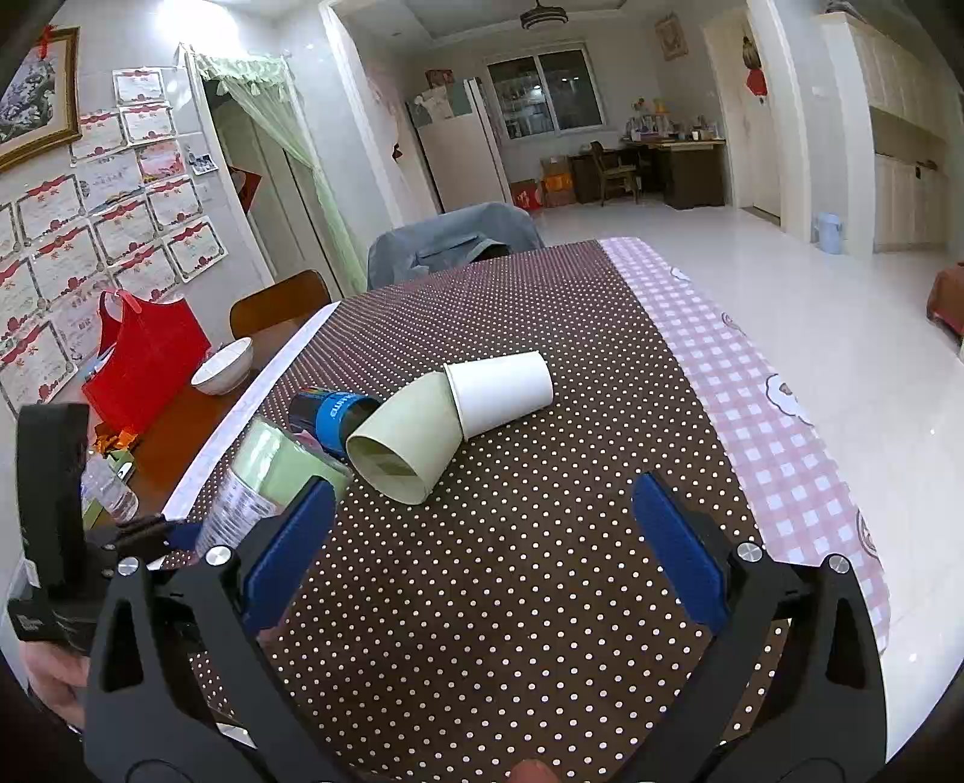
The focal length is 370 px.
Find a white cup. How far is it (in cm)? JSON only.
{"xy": [500, 392], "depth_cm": 31.9}
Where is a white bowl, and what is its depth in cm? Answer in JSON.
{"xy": [223, 374], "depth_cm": 59.6}
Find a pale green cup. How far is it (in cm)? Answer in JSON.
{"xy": [404, 446], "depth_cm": 26.5}
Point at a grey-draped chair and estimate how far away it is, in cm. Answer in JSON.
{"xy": [452, 241], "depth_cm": 99.8}
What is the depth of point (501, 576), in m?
0.226
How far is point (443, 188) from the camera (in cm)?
362.1
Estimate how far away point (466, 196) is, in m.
3.650
